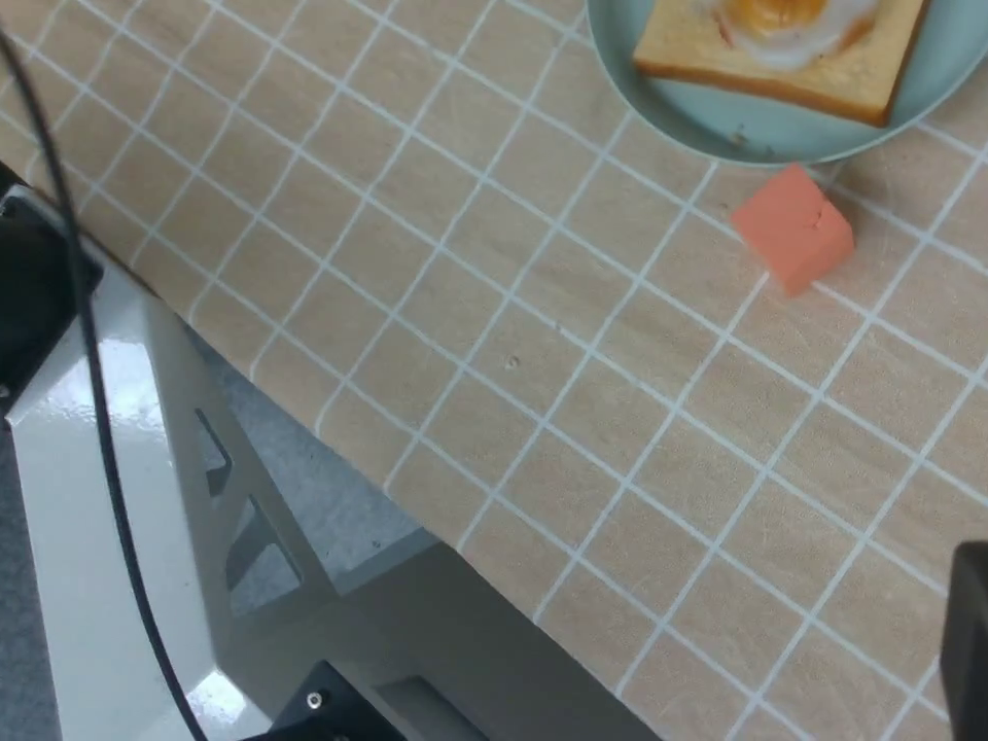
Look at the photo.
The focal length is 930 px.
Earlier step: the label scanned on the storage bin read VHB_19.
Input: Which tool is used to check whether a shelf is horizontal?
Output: A spirit level
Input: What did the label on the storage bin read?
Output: VHB_19
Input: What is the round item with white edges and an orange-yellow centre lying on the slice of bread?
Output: A fried egg
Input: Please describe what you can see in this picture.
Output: A table is covered with a cloth that has a grid of pale lines. A plate of food is partly in view at the top, with a small block just beside it. Parts of a robot or gripper and a black cable show on the left and along the bottom.
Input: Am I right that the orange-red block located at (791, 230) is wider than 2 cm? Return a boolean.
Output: True
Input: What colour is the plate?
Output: Pale blue-green
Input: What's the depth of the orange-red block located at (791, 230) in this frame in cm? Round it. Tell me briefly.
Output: Close to 38 cm.
